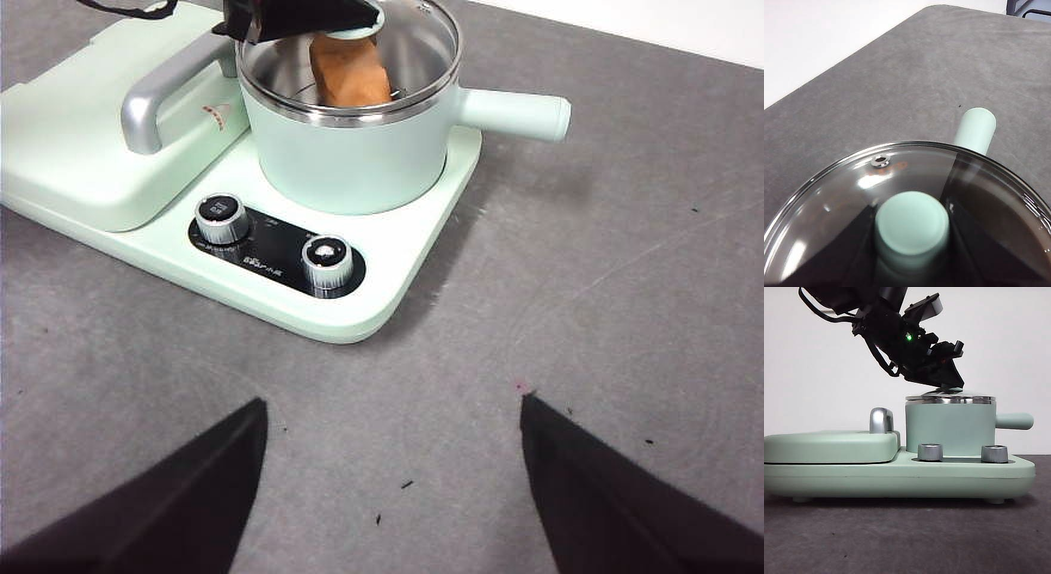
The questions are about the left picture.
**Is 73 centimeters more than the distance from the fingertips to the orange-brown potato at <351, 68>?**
Yes.

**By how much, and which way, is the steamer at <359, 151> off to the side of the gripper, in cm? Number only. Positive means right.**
-2.2

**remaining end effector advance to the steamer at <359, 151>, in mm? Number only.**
258

